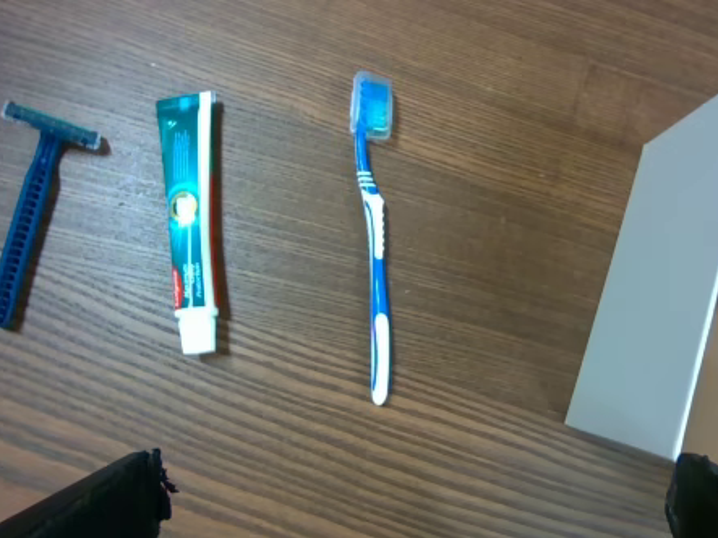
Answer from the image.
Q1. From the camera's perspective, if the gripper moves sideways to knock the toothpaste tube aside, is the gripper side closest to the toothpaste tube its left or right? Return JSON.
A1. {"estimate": "left"}

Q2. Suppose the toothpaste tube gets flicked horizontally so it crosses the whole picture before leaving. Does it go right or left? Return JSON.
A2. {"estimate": "right"}

